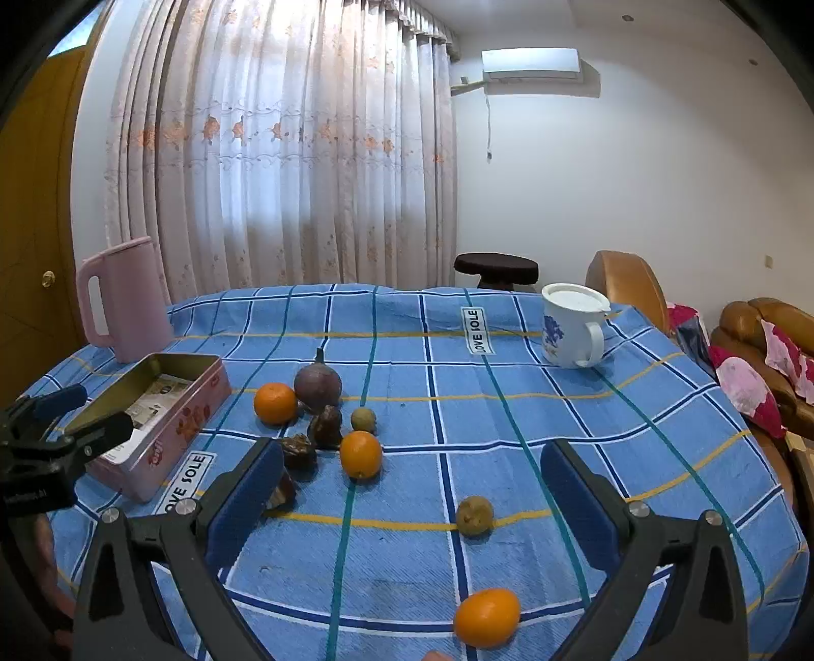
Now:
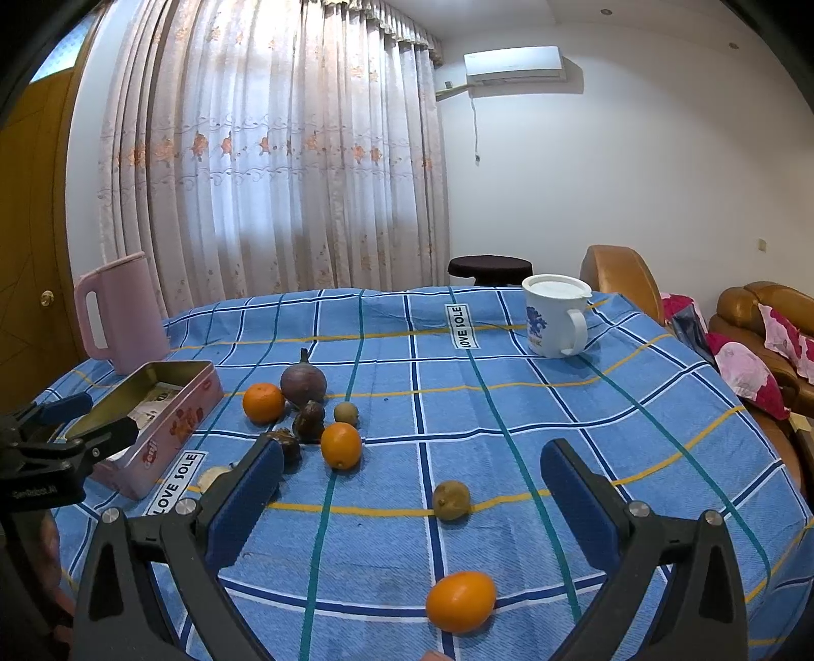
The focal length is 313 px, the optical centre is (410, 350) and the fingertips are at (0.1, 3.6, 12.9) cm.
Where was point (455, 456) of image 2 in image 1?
[476, 468]
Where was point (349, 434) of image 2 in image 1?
[369, 444]
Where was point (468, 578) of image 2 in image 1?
[496, 595]
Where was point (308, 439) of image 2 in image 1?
[324, 445]
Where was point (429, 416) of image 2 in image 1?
[447, 425]
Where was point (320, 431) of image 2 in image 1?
[337, 438]
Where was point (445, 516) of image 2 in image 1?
[469, 531]
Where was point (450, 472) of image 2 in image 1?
[471, 484]
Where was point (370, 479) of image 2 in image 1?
[390, 490]
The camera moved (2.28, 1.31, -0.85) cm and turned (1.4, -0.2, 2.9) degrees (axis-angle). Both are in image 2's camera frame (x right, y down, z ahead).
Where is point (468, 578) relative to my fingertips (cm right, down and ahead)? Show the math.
Match in image 1: (496, 595)
Lens distortion: too large to triangulate
Depth by eye ≈ 12.9 cm
Right of the camera ≈ 3.0 cm
Down from the camera ≈ 11.9 cm
Offset = (right, down, depth) - fingertips = (3.0, 11.9, 12.9) - (0.1, 3.6, 12.9) = (2.9, 8.3, 0.0) cm
Between the fingers? no
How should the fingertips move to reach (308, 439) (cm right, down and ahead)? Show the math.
Match in image 1: (324, 445)
Lens distortion: too large to triangulate
Depth by eye ≈ 27.1 cm
Right of the camera ≈ -9.4 cm
Down from the camera ≈ 8.3 cm
Offset = (right, down, depth) - fingertips = (-9.4, 8.3, 27.1) - (0.1, 3.6, 12.9) = (-9.5, 4.7, 14.2) cm
Between the fingers? no
